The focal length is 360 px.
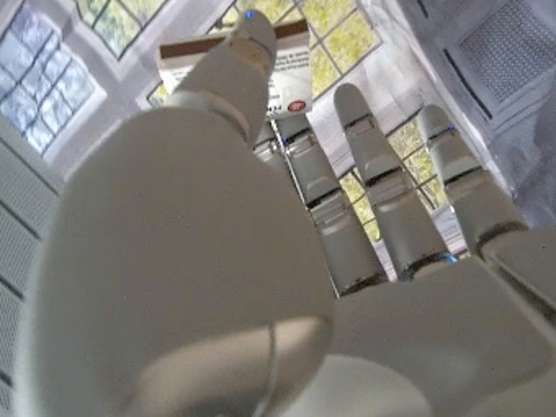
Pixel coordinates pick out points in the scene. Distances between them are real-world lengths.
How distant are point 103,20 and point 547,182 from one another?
0.716 meters

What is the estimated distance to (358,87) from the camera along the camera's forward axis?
52.7cm

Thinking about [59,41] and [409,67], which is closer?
[409,67]

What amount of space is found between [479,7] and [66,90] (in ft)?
2.200

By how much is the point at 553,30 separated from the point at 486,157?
18.1cm

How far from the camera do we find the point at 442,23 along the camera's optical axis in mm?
495

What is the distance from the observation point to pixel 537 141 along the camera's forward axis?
495 mm

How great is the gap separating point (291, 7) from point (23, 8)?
1.437 feet

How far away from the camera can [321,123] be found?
552 mm

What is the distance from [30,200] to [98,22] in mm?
1124

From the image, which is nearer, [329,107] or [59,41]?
[329,107]

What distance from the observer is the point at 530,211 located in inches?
21.26

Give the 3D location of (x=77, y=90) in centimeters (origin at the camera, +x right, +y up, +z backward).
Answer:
(-33.0, 18.2, -64.4)

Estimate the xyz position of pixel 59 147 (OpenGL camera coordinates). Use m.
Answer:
(-0.389, 0.102, -0.703)

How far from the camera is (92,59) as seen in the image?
0.612m

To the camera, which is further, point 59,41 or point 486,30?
point 59,41

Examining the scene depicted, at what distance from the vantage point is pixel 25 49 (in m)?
0.652

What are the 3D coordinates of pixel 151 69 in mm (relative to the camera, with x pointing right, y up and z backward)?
(-194, 200, -588)

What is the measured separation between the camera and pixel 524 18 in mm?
483

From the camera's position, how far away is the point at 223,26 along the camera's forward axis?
0.510 metres

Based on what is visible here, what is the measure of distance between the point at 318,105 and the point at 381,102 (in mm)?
98
